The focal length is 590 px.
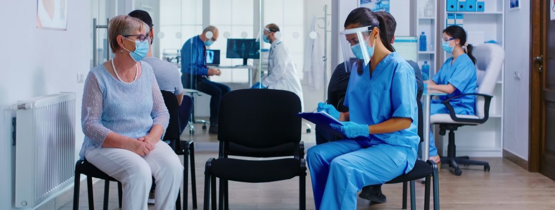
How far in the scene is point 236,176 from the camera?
2.81 meters

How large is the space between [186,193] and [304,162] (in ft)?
2.72

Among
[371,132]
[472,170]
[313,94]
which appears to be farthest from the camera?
[313,94]

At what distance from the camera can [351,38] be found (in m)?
2.79

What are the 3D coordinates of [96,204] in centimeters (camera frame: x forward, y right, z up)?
(373, -115, -63)

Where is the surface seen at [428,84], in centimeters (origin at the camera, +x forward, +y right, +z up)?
(455, 117, 16)

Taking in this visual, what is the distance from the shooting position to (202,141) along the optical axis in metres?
6.12

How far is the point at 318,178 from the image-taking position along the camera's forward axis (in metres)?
2.87

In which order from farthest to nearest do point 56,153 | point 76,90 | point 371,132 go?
point 76,90 → point 56,153 → point 371,132

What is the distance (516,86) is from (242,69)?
2.61 meters

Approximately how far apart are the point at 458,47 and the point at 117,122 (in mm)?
3252

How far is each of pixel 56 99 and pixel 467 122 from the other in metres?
3.25

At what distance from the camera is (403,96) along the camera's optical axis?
2.70 metres

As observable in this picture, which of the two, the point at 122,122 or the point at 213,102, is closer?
the point at 122,122

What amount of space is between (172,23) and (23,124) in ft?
10.1

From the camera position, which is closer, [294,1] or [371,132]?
[371,132]

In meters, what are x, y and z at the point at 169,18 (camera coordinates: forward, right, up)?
(5.87, -1.08, 0.86)

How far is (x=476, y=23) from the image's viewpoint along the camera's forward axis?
225 inches

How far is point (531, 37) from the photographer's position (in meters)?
4.79

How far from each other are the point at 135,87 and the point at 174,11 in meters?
3.07

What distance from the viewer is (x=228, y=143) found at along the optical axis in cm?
338

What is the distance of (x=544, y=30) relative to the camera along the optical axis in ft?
15.3

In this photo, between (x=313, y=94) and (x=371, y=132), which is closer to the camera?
(x=371, y=132)
